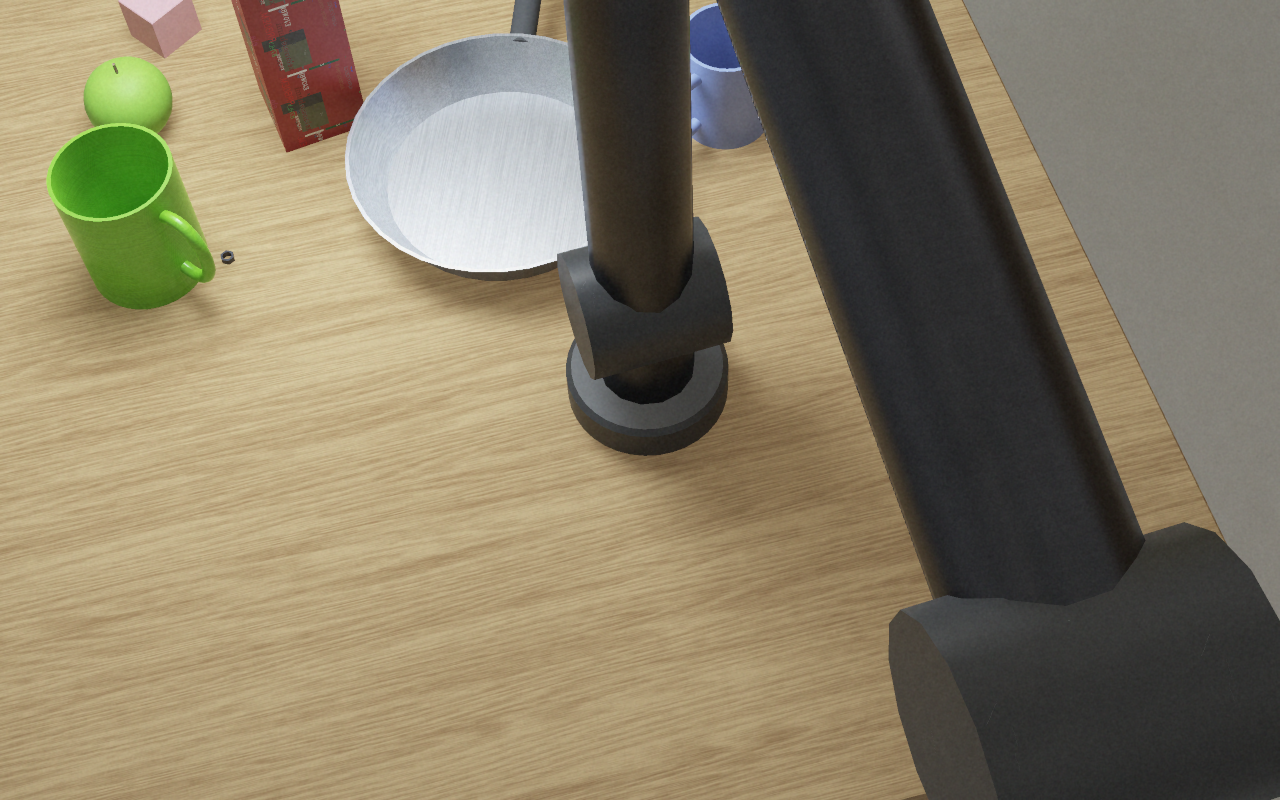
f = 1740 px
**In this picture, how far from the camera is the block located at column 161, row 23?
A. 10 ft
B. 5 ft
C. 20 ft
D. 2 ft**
B

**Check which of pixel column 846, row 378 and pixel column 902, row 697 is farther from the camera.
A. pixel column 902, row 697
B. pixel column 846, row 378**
B

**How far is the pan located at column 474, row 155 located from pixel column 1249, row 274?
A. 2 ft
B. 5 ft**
B

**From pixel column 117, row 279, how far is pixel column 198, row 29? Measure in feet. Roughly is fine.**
1 ft

